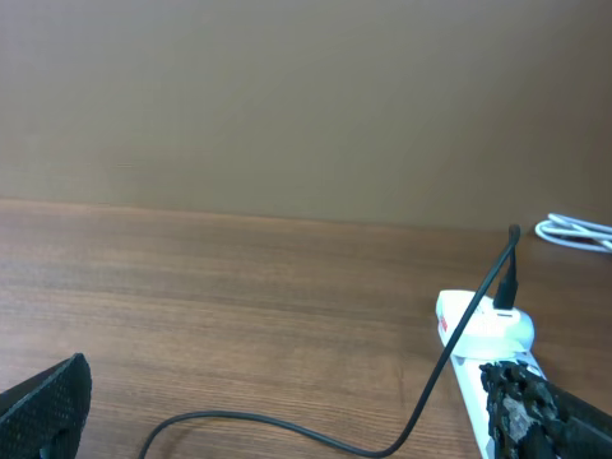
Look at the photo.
[INFO] point (x=536, y=249) distance from lens: 59 cm.
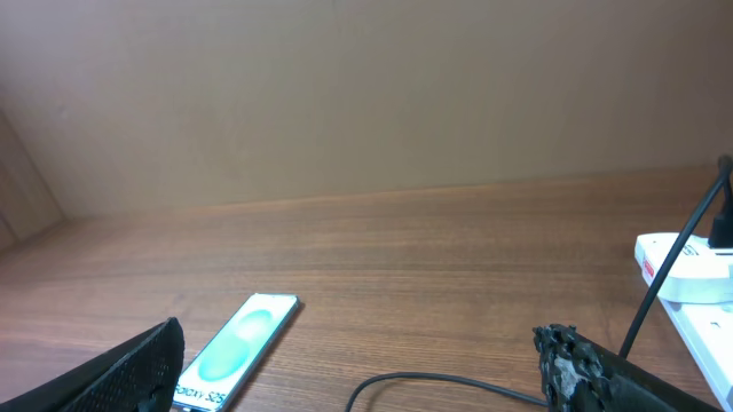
[INFO] point (x=624, y=45) distance from lens: 48 cm.
